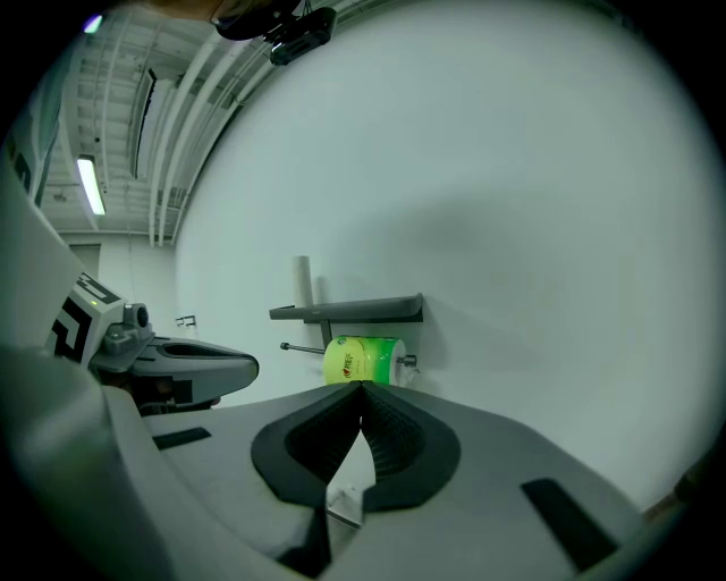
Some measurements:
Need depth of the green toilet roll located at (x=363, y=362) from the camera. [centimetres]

21.2

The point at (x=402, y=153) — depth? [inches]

10.6

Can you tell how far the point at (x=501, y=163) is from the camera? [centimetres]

19.2

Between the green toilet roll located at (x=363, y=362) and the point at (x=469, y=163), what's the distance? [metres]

0.349

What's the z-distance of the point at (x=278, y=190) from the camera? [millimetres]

440

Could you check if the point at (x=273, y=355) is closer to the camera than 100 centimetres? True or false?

True

